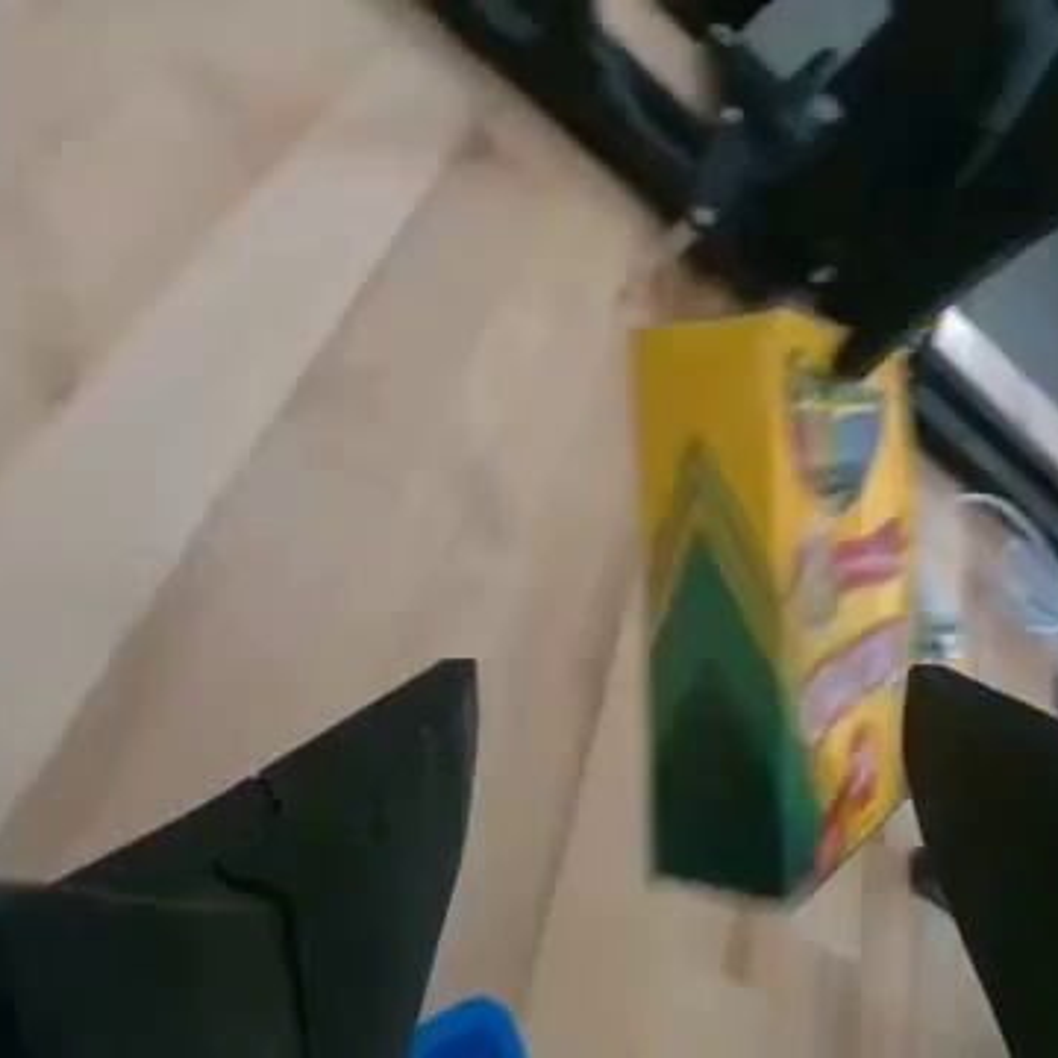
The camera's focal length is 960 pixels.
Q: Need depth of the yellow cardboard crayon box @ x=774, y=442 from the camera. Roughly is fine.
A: Approximately 0.15 m.
